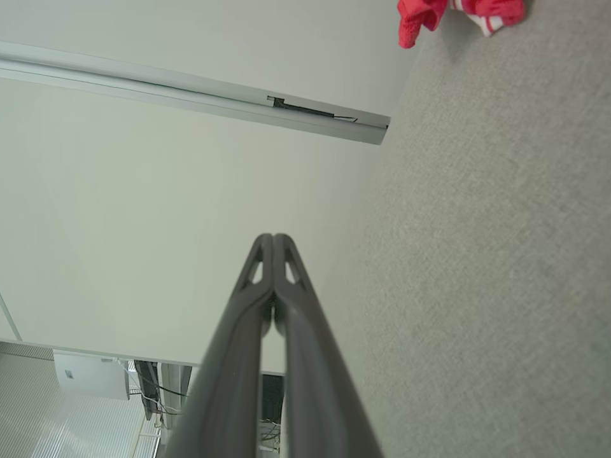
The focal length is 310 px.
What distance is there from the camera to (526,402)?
5.58 inches

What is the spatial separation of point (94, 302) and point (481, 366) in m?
1.137

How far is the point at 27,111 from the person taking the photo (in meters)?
0.602

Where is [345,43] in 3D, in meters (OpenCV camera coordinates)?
(0.074, -0.348, 0.581)

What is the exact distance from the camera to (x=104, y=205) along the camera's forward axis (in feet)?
2.470

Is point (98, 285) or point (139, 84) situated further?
point (98, 285)

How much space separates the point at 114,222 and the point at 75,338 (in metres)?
0.617

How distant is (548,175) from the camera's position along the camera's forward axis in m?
0.149

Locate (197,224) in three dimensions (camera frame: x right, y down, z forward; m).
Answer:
(-0.287, -0.014, 0.806)

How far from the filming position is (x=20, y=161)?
0.666 metres

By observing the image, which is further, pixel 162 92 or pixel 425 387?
pixel 162 92

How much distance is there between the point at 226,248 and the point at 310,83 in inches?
18.95

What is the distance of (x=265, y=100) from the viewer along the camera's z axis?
0.638 meters

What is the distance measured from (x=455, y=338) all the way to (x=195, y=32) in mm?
630

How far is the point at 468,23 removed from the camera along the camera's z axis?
230mm

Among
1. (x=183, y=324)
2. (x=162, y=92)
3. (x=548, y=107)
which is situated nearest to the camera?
(x=548, y=107)

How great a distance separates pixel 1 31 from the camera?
512 millimetres

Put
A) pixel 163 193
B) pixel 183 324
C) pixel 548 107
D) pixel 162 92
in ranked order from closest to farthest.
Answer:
pixel 548 107
pixel 162 92
pixel 163 193
pixel 183 324

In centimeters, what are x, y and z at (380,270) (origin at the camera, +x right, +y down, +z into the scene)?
(6.7, 3.6, 28.8)

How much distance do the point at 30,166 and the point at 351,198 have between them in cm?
78.4

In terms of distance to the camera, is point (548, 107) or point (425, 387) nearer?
point (548, 107)

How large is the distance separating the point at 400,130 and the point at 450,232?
145 millimetres

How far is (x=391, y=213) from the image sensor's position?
28.7 cm
